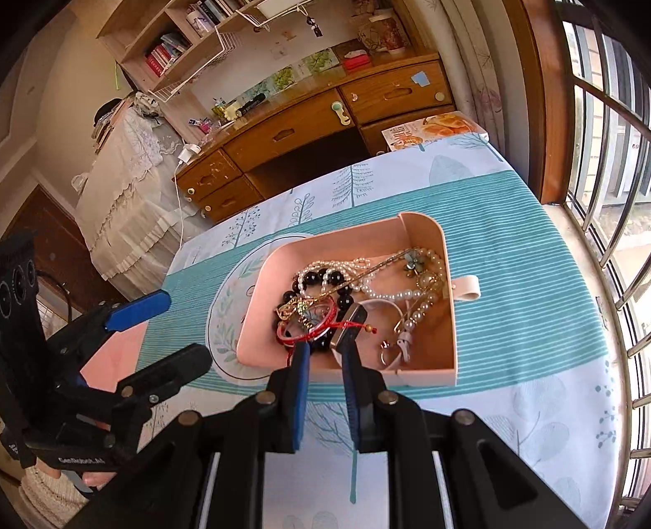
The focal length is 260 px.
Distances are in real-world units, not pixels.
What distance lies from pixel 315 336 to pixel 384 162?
28.2 cm

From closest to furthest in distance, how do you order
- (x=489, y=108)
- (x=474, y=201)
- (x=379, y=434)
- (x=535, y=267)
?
(x=379, y=434), (x=535, y=267), (x=474, y=201), (x=489, y=108)

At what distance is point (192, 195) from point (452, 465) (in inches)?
50.39

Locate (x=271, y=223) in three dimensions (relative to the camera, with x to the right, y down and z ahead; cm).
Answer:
(-8.6, -6.7, 39.5)

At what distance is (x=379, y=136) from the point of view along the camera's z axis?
778 mm

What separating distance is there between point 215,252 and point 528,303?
46.5cm

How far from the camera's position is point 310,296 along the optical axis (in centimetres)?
25.1

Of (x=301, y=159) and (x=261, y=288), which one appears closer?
(x=261, y=288)

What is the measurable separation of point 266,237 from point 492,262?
30.3 cm

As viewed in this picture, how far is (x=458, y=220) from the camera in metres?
0.233

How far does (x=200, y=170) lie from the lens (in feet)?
3.131

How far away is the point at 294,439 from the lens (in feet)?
0.210

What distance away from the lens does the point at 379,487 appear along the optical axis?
0.126 m

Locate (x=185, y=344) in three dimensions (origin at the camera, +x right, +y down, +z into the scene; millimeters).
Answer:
(-211, 117, 325)

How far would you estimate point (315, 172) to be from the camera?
1265 mm

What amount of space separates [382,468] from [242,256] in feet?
1.111

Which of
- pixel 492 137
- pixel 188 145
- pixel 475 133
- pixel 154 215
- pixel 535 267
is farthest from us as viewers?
pixel 154 215

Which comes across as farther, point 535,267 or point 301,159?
point 301,159

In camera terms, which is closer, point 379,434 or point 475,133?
point 379,434

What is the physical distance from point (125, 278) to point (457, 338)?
220.5cm

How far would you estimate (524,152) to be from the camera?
534 mm

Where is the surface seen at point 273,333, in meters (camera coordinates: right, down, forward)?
(-0.053, 0.070, 0.247)

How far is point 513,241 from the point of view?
189mm
